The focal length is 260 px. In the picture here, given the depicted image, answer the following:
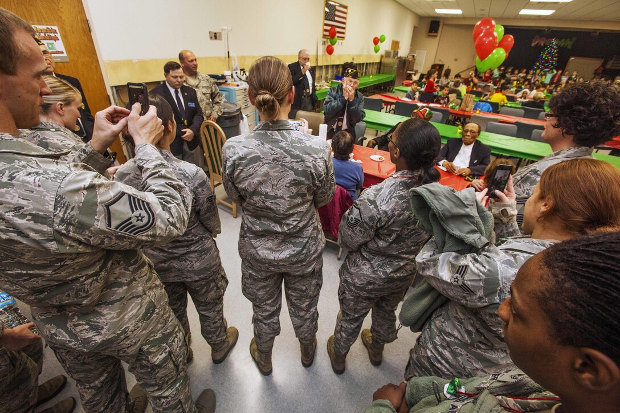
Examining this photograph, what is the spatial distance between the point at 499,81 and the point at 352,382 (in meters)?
13.7

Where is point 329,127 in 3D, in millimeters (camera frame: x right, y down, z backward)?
(267, -1107, -3582)

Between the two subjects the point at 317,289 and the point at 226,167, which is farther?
the point at 317,289

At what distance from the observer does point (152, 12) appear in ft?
10.9

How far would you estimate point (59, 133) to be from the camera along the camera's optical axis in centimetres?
137

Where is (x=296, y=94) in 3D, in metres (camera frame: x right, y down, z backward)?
(-0.25, -1.97, -4.52)

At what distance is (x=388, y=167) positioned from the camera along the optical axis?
107 inches

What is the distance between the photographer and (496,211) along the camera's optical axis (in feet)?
3.54

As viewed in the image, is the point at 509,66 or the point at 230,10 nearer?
the point at 230,10

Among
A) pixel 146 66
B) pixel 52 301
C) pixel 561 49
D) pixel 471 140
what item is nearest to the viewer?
pixel 52 301

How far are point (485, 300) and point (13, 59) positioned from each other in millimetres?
1319

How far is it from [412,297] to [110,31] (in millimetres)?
4192

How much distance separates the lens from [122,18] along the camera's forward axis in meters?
3.08

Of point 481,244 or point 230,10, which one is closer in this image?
point 481,244

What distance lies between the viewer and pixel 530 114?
5.62 m

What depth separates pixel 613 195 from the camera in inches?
25.3

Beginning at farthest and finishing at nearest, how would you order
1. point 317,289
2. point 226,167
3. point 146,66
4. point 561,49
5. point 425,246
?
point 561,49, point 146,66, point 317,289, point 226,167, point 425,246

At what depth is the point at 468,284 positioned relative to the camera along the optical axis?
0.75m

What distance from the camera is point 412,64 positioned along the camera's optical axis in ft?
42.4

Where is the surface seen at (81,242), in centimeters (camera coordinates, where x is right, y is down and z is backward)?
(-55, 9, -62)

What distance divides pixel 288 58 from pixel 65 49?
165 inches

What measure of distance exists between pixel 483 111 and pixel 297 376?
20.7ft

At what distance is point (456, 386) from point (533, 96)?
355 inches
